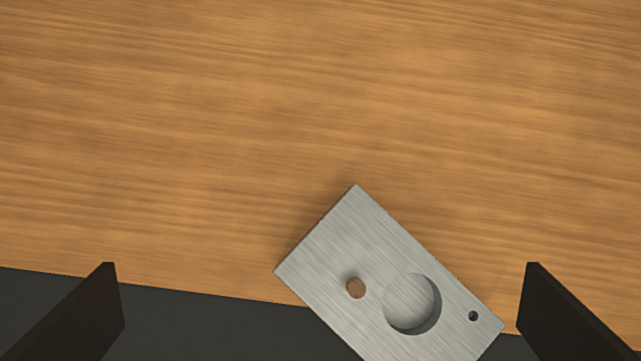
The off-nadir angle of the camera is 6 degrees.
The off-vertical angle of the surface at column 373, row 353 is 90 degrees.
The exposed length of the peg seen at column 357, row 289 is 1 cm.
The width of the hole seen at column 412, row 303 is 4 cm.
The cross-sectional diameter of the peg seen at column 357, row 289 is 1 cm.
